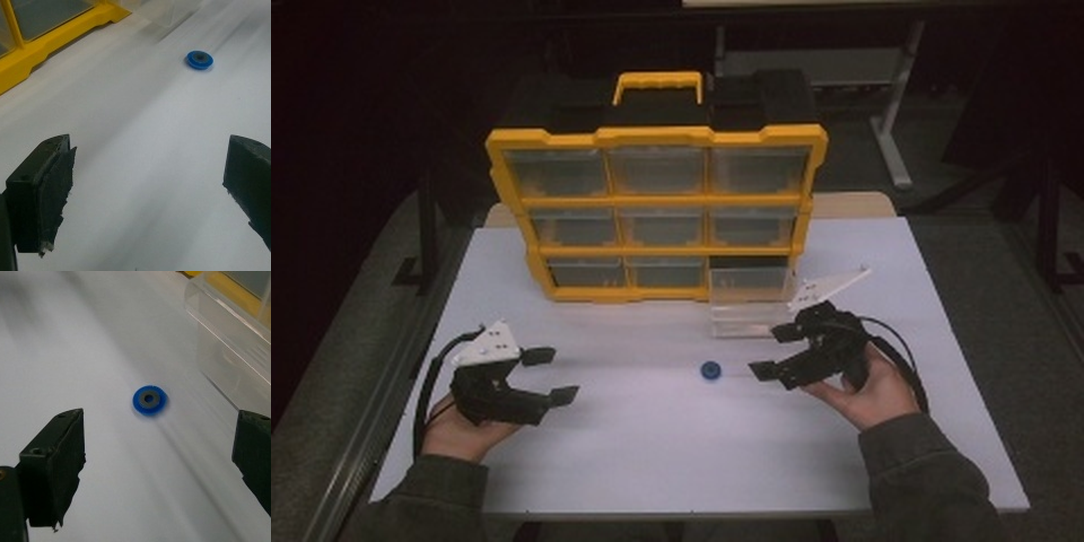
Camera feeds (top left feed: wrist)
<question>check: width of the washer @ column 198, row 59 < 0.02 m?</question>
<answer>No</answer>
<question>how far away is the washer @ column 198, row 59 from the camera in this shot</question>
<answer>The depth is 10.9 in.</answer>
